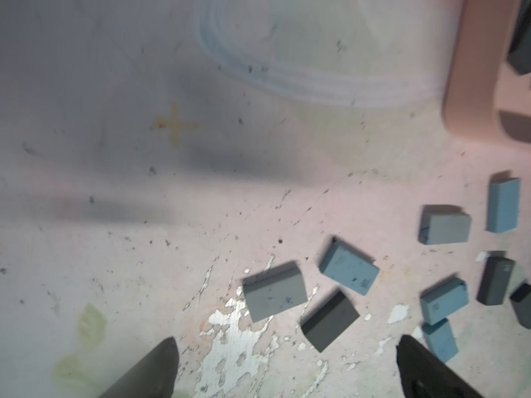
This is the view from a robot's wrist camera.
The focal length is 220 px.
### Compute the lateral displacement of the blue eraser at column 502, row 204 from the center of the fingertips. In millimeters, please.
Right by 194 millimeters.

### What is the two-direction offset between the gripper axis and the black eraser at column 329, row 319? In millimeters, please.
Right by 33 millimeters, down by 62 millimeters.

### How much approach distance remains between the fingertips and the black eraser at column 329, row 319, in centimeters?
6.0 centimeters.

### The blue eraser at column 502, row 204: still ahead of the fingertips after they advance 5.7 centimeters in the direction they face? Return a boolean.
True

